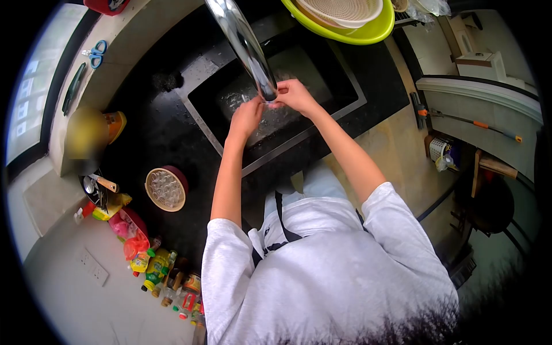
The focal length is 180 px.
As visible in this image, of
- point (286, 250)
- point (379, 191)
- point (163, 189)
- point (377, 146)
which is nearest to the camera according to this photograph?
point (379, 191)

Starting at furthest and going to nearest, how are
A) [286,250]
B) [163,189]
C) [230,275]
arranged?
[163,189]
[286,250]
[230,275]

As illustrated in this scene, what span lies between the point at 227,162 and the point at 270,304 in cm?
30.0

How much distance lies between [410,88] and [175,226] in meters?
2.056

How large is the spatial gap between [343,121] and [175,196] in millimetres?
613

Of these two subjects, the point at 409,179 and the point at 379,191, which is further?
the point at 409,179

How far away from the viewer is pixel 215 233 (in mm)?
313

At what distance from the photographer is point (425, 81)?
976 millimetres

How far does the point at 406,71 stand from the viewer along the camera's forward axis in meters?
1.090

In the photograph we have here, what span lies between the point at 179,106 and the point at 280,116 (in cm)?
37.3

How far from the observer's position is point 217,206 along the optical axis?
354mm

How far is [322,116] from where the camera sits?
367mm

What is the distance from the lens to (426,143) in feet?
4.495

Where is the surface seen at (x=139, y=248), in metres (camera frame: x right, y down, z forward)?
(-0.604, 0.335, 0.541)

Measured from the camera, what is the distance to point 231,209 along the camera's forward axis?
35.9 centimetres

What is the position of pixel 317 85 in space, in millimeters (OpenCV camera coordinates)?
(157, -338, 628)

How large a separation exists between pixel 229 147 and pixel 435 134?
198.3 cm

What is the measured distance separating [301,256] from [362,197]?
0.176 m

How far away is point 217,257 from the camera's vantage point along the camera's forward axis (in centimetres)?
29.0

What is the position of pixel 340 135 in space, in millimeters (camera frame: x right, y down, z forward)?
(132, -75, 354)

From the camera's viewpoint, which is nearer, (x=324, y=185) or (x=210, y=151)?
(x=210, y=151)

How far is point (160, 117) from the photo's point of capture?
0.491m

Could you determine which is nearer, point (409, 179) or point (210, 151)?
point (210, 151)
